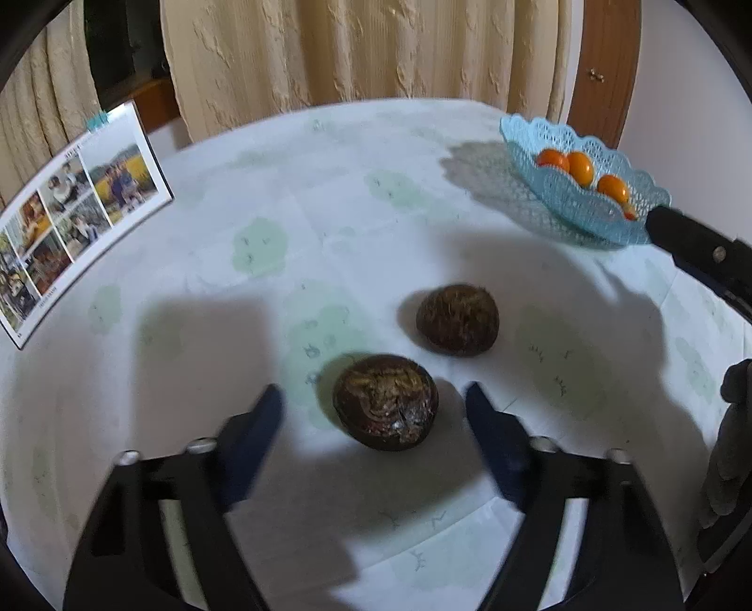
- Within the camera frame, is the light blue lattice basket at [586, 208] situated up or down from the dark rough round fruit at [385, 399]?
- up
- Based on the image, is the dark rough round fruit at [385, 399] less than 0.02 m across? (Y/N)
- N
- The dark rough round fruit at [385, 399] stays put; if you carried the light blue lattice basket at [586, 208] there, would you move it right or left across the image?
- left
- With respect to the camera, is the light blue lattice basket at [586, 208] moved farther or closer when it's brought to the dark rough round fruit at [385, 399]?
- closer
